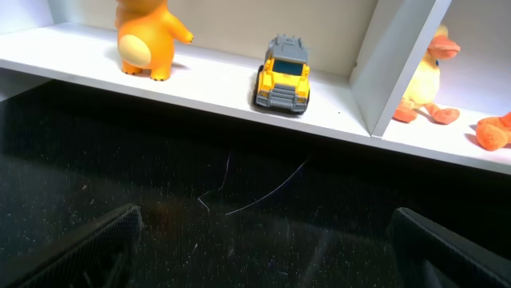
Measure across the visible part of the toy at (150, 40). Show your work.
Actual size ≈ 8.3 cm
Edges: (118, 40), (192, 40)
Size in pixels = 192 − 118 = 74 px
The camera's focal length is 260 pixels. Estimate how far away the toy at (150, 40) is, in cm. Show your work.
Depth = focal length × actual size / size in pixels = 260 × 8.3 / 74 = 29.2 cm
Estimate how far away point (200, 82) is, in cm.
33.6
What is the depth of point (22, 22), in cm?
40.3
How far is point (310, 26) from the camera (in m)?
0.407
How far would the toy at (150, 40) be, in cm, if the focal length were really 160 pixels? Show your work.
Depth = focal length × actual size / size in pixels = 160 × 8.3 / 74 = 17.9 cm
